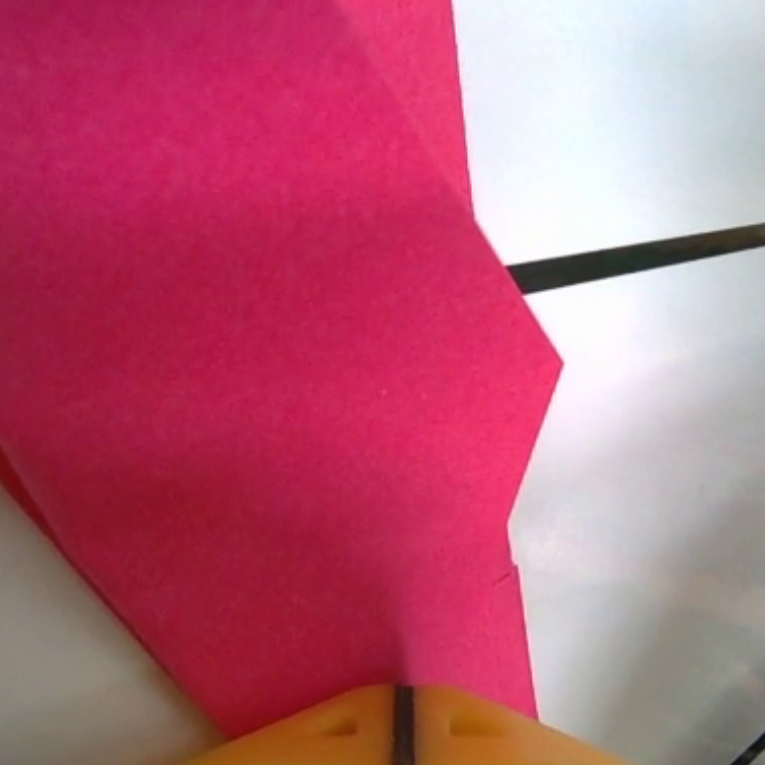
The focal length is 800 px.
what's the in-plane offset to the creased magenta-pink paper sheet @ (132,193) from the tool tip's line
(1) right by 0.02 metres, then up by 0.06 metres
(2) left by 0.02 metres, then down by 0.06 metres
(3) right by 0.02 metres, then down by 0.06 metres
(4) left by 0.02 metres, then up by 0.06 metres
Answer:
4
